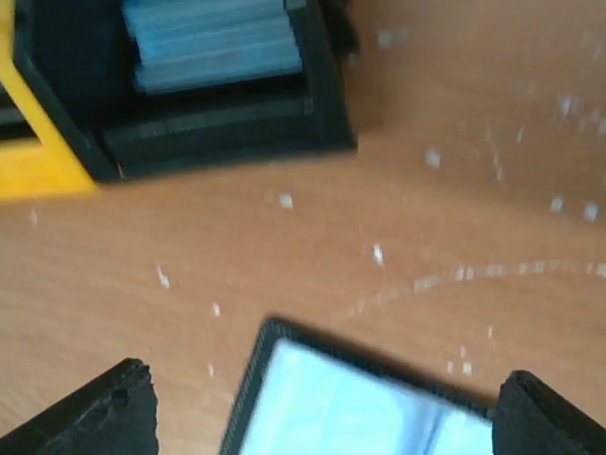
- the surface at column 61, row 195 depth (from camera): 29.1 centimeters
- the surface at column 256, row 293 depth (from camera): 24.7 centimeters
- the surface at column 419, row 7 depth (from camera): 23.2 centimeters
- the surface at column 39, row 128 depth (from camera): 22.5 centimeters
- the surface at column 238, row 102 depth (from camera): 20.7 centimeters
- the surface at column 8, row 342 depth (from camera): 29.4 centimeters
